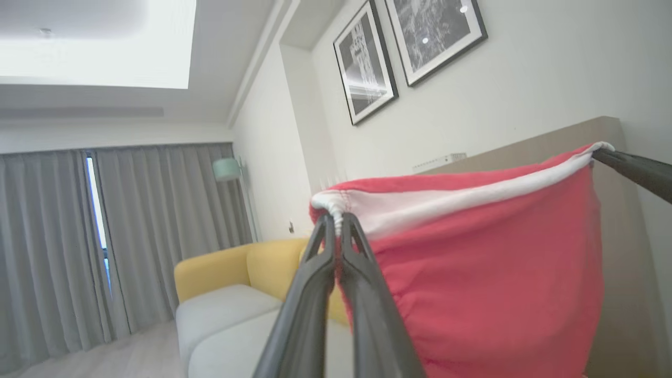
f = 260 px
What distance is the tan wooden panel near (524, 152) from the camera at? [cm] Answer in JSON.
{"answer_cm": 75.1}

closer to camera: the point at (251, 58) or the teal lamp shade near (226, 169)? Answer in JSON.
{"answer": "point at (251, 58)"}

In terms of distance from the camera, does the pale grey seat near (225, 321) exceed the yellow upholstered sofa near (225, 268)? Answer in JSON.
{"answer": false}

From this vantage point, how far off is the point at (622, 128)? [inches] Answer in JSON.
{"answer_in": 28.6}

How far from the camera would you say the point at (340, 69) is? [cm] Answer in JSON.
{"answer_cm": 176.0}

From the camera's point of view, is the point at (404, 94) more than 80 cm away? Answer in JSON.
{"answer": true}

